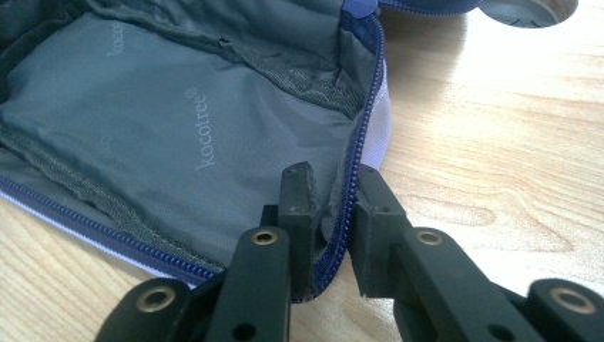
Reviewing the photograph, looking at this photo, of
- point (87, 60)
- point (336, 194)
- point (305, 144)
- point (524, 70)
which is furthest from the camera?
point (87, 60)

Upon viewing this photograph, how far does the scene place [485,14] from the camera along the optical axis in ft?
0.54

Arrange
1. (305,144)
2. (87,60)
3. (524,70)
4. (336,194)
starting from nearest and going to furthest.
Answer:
1. (336,194)
2. (305,144)
3. (524,70)
4. (87,60)

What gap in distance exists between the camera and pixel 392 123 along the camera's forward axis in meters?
0.14

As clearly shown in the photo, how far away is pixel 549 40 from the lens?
0.494ft

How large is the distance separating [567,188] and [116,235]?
16.1 cm

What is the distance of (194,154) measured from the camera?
0.12 meters

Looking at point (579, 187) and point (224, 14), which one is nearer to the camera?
point (579, 187)

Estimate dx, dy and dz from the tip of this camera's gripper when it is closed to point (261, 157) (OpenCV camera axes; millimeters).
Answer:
(-24, -11, 4)

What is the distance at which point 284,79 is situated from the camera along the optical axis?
0.14 m

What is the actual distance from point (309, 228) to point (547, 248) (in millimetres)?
95

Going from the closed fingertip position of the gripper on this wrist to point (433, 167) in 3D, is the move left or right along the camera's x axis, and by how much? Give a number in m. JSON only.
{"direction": "right", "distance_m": 0.046}

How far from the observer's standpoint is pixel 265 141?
12.1 cm

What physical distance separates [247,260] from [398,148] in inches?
3.69

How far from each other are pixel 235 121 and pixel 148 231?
5.5 centimetres

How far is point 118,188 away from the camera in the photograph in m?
0.11

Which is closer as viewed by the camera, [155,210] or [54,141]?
[155,210]

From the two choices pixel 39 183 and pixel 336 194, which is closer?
pixel 336 194

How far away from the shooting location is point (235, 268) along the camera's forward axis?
60 mm

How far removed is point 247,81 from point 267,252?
10.2cm

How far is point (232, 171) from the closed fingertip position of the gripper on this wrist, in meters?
0.04

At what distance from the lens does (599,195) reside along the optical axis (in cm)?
11.6

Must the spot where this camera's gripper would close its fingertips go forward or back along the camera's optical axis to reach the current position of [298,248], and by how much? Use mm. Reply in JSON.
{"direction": "back", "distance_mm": 39}

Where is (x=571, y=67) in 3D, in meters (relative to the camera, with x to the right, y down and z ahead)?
(0.125, -0.048, 0.142)

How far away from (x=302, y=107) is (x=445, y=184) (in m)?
0.07

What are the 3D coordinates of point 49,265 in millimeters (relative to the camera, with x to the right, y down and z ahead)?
(-106, 40, 130)

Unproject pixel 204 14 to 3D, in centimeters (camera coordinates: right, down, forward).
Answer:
(-5.3, -8.4, 16.7)
